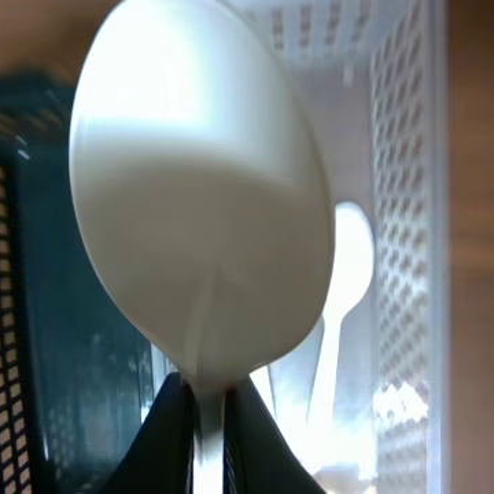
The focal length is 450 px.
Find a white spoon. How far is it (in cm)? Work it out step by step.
Location: (356, 244)
Edges: (324, 466), (358, 207)
Size in the image = √((358 − 324)² + (466 − 207)²) = 261 px
Real size ≈ 16.3 cm
Depth = focal length × real size ÷ size in the image = 450 × 16.3 ÷ 261 = 28.1 cm
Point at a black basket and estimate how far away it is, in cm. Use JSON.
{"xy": [37, 362], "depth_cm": 30.5}
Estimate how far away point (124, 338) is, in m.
0.30
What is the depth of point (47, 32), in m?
0.29
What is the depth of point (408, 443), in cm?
27.5
